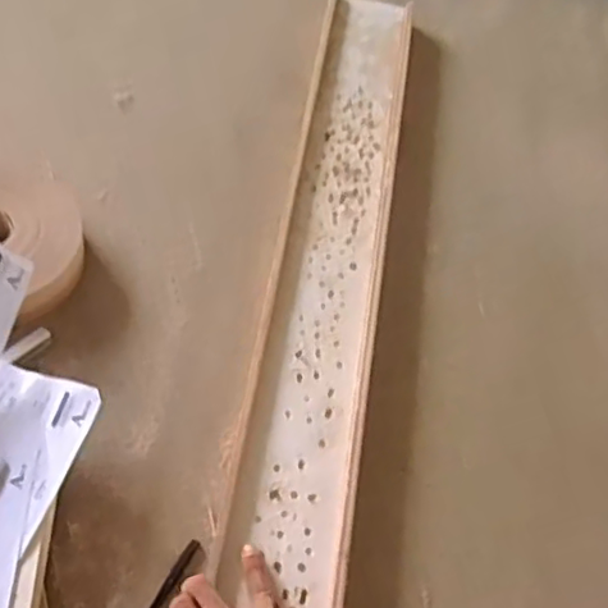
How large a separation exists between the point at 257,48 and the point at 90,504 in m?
0.67

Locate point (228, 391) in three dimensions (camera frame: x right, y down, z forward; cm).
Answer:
(-7.2, 8.3, 73.2)

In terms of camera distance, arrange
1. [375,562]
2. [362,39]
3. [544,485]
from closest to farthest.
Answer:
[375,562] → [544,485] → [362,39]

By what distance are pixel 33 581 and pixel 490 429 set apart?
17.49 inches

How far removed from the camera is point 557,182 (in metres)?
1.00

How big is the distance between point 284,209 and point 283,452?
294mm

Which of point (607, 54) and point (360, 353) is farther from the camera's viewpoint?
point (607, 54)

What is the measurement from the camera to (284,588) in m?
0.62

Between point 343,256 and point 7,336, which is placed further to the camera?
point 343,256

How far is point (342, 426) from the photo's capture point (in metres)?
0.72

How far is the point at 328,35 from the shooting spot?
1.09 metres

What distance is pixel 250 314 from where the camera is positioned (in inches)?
30.87

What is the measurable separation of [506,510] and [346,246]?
1.055 ft

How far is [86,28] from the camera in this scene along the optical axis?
3.604 feet

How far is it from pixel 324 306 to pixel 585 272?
31.7cm

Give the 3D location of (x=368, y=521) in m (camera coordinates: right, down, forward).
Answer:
(0.055, 0.189, 0.667)

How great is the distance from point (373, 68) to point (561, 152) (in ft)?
0.85

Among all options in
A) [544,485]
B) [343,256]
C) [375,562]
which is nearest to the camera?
[375,562]

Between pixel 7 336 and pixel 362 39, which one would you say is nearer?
pixel 7 336

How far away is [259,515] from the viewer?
25.79 inches

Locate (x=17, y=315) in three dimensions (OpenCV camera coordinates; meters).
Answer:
(-0.265, 0.010, 0.700)

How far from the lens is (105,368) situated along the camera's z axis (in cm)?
73.5

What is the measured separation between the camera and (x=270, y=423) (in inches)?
28.23
